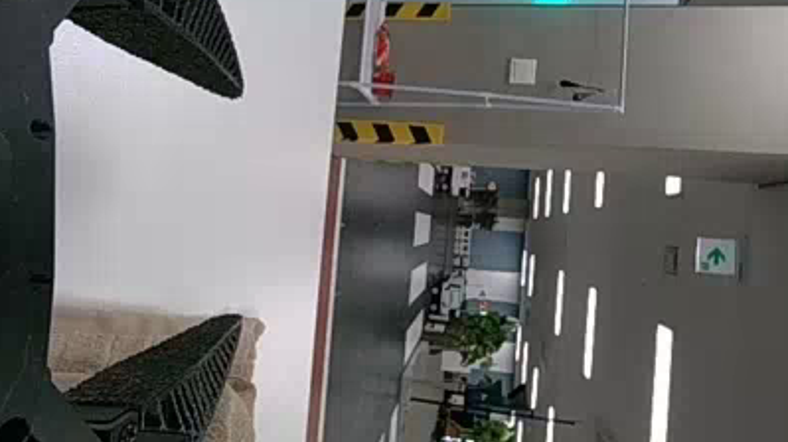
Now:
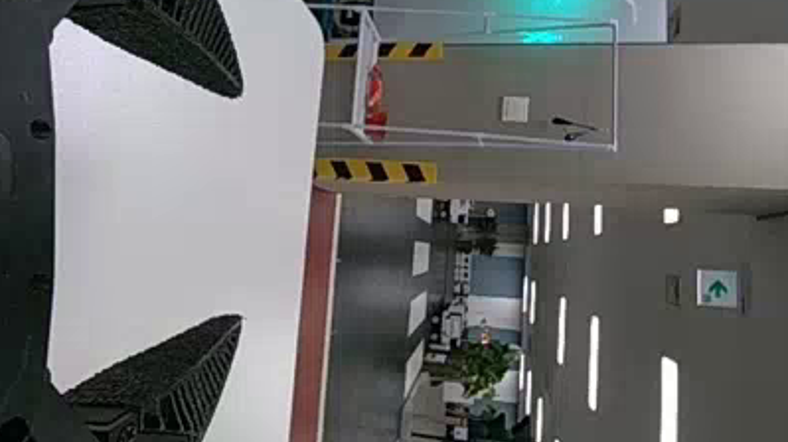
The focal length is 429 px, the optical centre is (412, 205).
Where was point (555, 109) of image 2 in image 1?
[563, 71]
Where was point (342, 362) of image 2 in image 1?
[345, 324]
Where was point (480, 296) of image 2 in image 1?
[480, 270]
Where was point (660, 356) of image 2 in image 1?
[656, 325]
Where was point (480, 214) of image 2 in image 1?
[482, 187]
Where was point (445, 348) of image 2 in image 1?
[444, 318]
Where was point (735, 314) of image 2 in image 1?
[733, 281]
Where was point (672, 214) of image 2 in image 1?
[674, 183]
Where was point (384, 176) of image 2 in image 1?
[390, 137]
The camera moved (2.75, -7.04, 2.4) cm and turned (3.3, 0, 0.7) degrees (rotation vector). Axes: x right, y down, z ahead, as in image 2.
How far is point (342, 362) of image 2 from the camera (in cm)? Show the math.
In image 1: (345, 324)
Lens distortion: small
Corrected for the turn = (345, 324) rotated by (-3.3, 0, -0.7) degrees = (345, 352)
Disparity in y = 352 - 362 = -10 px
Pixels from centre = 352 - 205 = 147 px
Depth = (focal length * move down - pixels from centre * move ahead) / disparity = (429 * (-7.04) - 147 * 2.4) / (-10) = (-3020.16 - 352.8) / (-10) = -3372.96 / (-10) = 337.3 cm
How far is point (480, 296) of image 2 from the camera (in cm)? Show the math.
In image 1: (480, 270)
Lens distortion: small
Corrected for the turn = (480, 270) rotated by (-3.3, 0, -0.7) degrees = (482, 295)
Disparity in x = 482 - 480 = 2 px, too small to triangulate
Depth: about 1402.7 cm
